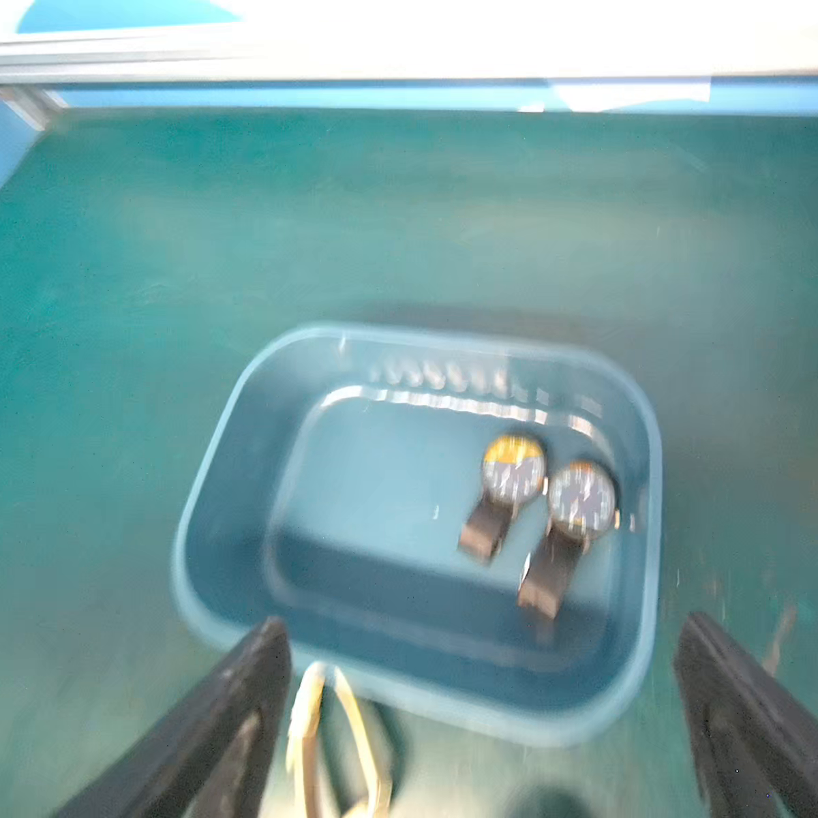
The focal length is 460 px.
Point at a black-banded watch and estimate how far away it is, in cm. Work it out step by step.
Location: (514, 455)
Endpoints: (487, 562), (524, 436)
Apparent span = sqrt((524 - 487)^2 + (562 - 436)^2) = 131 px
Real span: about 7.5 cm
Distance from the camera = focal length * real span / apparent span = 460 * 7.5 / 131 = 26.3 cm
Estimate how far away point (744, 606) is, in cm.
24.8
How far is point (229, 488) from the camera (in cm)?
27.5
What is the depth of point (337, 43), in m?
0.390
